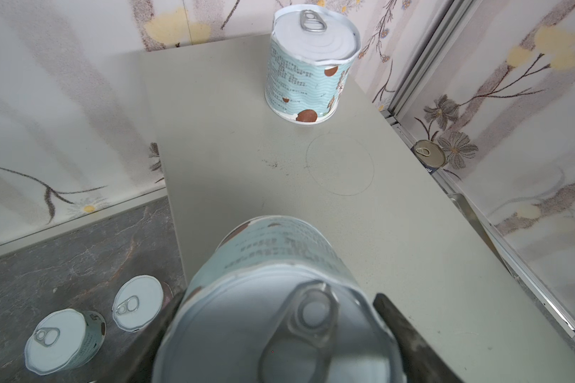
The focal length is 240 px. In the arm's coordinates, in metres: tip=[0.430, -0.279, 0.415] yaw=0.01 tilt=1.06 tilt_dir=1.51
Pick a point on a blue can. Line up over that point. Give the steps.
Blue can: pixel (304, 83)
Going straight down, the gripper lands at: (267, 316)
Gap right in the picture ≈ 0.022 m
Gap up in the picture ≈ 0.145 m
Picture right, in the arm's axes = (cos(yaw), sin(yaw)) = (cos(0.01), sin(0.01)) = (1.000, 0.010)
Picture up, in the arm's axes = (-sin(yaw), cos(yaw)) = (-0.010, 1.000)
Move = gap right × picture right + gap up × picture up = 0.022 × (1.000, 0.010) + 0.145 × (-0.010, 1.000) = (0.021, 0.145) m
Target = tip + move = (0.430, -0.279) + (0.021, 0.145) = (0.451, -0.134) m
Distance to move = √(0.021² + 0.145²) = 0.147 m
Lined up before moving (within 0.02 m)? 0.147 ≥ 0.02, so no
